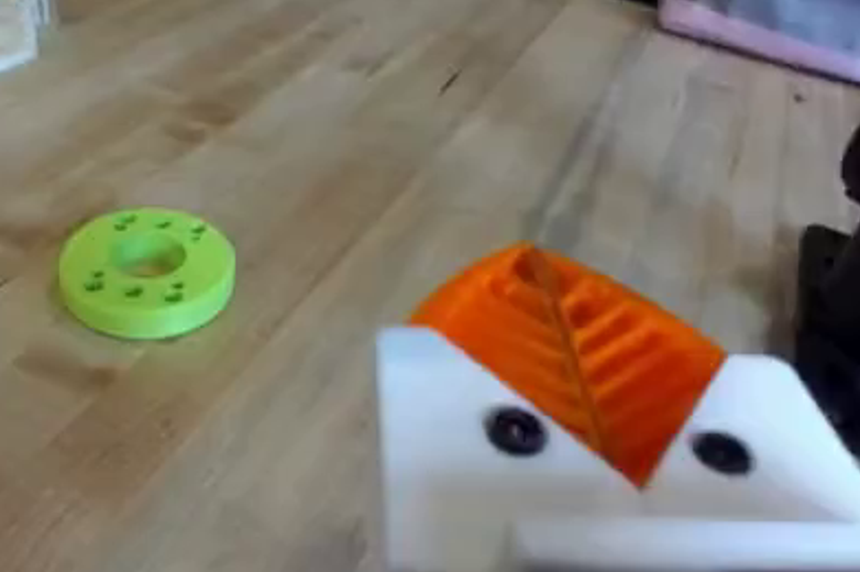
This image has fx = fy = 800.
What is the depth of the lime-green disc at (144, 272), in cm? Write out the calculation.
Actual size ≈ 8.6 cm
Endpoints: (58, 272), (234, 272)
Size in the image = 234 − 58 = 176 px
Distance from the camera = focal length × actual size / size in the image = 800 × 8.6 / 176 = 39.1 cm
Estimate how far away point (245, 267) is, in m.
0.444
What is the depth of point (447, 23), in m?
0.779
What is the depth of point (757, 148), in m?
0.636
